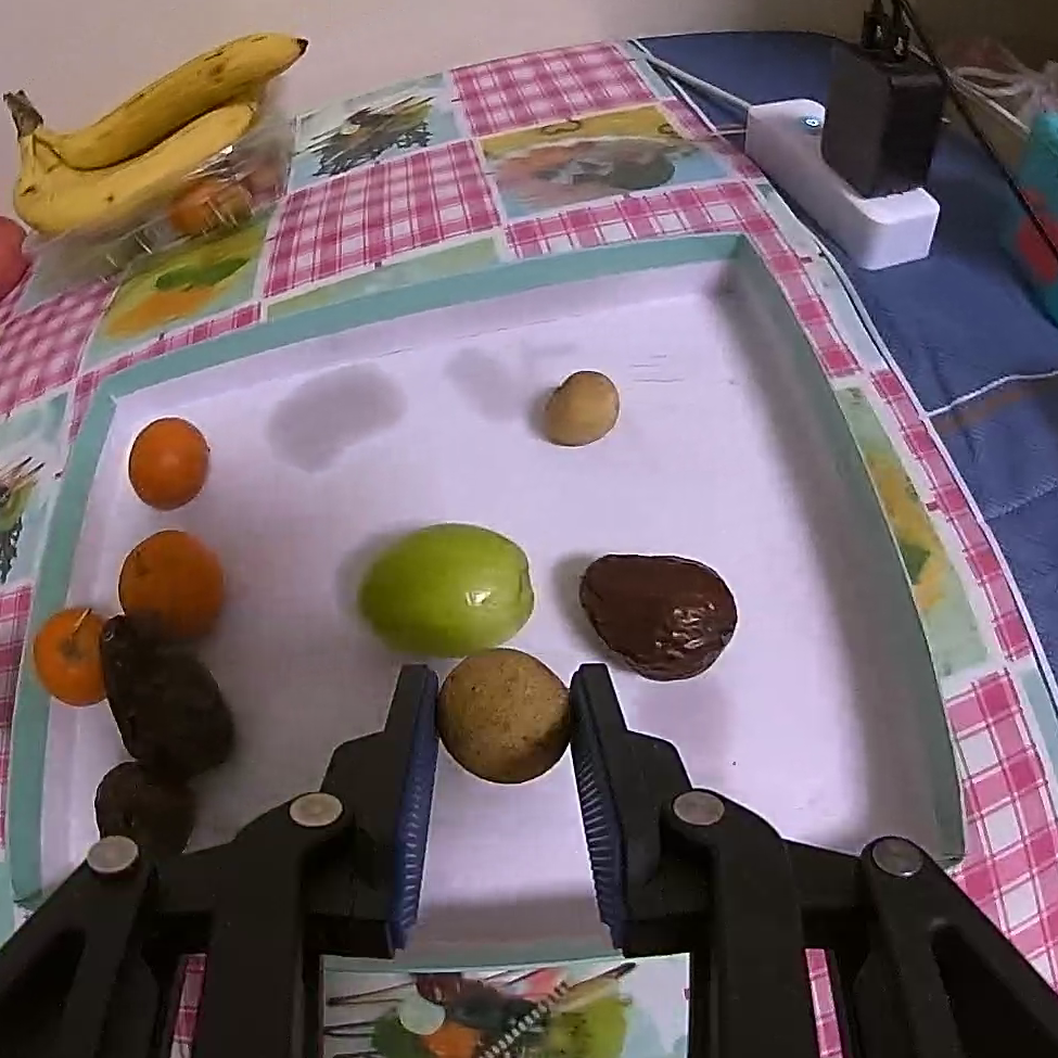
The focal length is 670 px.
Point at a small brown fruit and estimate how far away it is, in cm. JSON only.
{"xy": [582, 409], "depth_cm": 21.6}
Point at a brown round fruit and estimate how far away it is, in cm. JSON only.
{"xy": [502, 715], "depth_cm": 10.6}
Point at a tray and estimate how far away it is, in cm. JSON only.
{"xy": [728, 767], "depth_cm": 16.8}
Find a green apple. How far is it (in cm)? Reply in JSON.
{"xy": [448, 588], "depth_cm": 17.5}
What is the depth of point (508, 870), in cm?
16.6
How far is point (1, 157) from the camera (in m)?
0.391
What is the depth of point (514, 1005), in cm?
14.6
